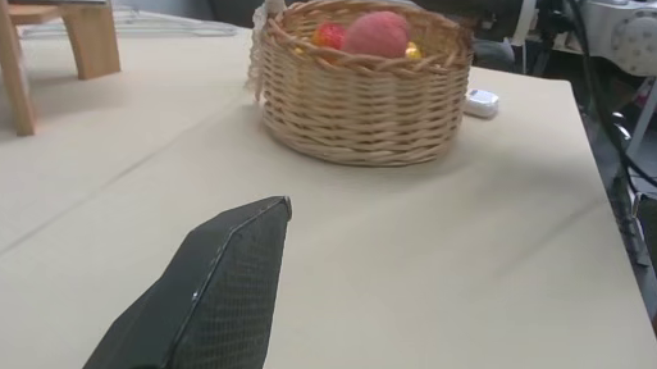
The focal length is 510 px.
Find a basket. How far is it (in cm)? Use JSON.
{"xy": [342, 108], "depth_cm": 37.9}
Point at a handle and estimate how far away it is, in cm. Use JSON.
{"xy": [275, 3], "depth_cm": 42.4}
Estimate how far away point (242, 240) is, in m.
0.08
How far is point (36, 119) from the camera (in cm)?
42.3
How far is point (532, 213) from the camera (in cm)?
38.4
